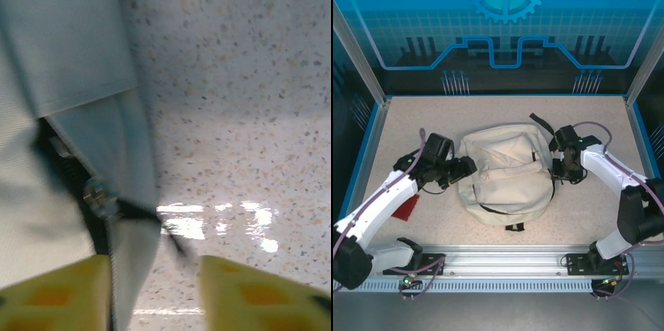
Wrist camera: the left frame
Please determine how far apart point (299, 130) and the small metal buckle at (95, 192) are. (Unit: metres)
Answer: ~0.115m
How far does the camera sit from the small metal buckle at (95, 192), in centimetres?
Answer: ~10.0cm
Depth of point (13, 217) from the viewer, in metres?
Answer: ~0.099m
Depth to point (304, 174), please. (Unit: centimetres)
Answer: ~15.8cm
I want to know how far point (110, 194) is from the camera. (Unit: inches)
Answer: ~4.1in
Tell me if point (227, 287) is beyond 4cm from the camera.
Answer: yes
